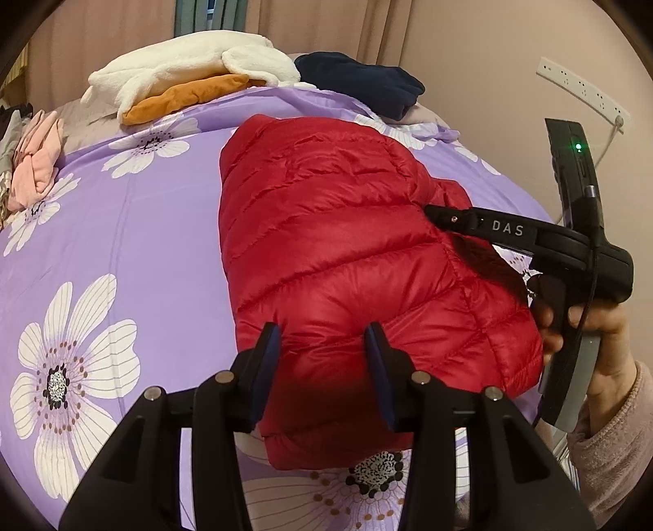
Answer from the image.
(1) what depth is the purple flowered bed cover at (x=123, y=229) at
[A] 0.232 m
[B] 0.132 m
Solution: A
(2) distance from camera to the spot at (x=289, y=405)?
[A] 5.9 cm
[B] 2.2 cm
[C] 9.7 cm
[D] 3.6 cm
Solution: C
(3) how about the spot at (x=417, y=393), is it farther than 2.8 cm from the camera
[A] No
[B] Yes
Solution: B
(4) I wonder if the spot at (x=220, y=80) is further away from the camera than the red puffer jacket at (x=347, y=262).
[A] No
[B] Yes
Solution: B
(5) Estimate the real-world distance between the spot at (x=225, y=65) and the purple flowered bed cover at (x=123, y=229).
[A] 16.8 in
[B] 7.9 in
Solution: A
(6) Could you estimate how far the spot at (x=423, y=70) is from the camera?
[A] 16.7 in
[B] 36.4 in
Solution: B
